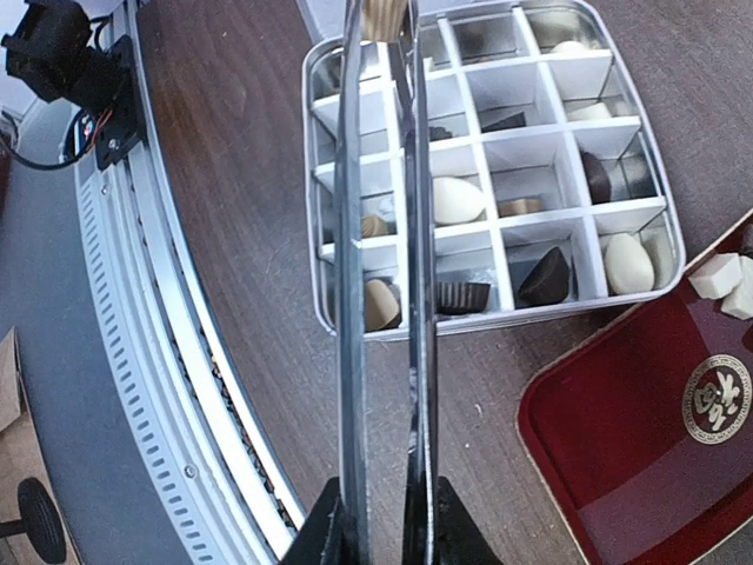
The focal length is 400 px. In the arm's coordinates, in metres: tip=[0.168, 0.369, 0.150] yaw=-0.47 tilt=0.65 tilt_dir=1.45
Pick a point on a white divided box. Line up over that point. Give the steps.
White divided box: pixel (495, 71)
Where the gripper would land: (448, 416)
Offset right in the picture ~ 0.044 m
Offset up in the picture ~ 0.185 m
Picture right, in the arm's axes = (cos(yaw), sin(yaw)) = (cos(-0.47), sin(-0.47)) = (0.892, -0.453)
Picture up, in the arm's axes = (-sin(yaw), cos(yaw)) = (0.453, 0.892)
Move = offset right * picture right + offset up * picture up = 0.044 * (0.892, -0.453) + 0.185 * (0.453, 0.892) = (0.123, 0.145) m
Target = tip + move = (0.168, 0.369) + (0.123, 0.145) = (0.291, 0.514) m
Distance to move = sqrt(0.123**2 + 0.145**2) = 0.190 m
Lined up before the move (within 0.02 m)? 0.190 >= 0.02, so no
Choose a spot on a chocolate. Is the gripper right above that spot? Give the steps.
Chocolate: pixel (545, 287)
Where the gripper would land: (448, 416)
Offset right in the picture ~ 0.055 m
Offset up in the picture ~ 0.067 m
Picture right, in the arm's axes = (cos(yaw), sin(yaw)) = (cos(-0.47), sin(-0.47)) = (0.892, -0.453)
Picture up, in the arm's axes = (-sin(yaw), cos(yaw)) = (0.453, 0.892)
Move = offset right * picture right + offset up * picture up = 0.055 * (0.892, -0.453) + 0.067 * (0.453, 0.892) = (0.079, 0.035) m
Target = tip + move = (0.168, 0.369) + (0.079, 0.035) = (0.247, 0.404) m
Distance to move = sqrt(0.079**2 + 0.035**2) = 0.086 m
Lined up (within 0.02 m)? 0.086 >= 0.02, so no
